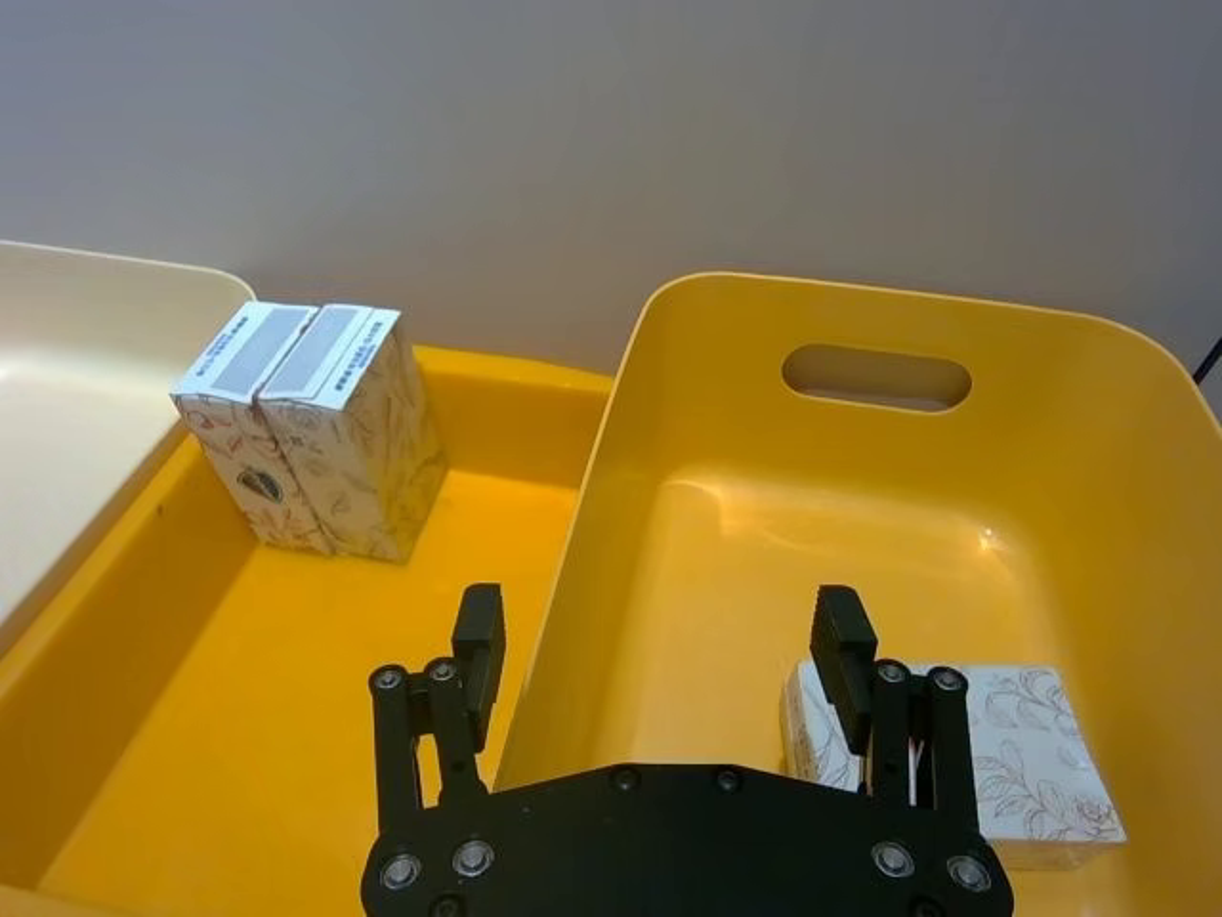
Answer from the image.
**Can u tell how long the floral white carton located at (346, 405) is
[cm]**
10.9 cm or so.

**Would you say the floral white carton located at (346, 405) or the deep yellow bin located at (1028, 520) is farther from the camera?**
The deep yellow bin, it's more distant.

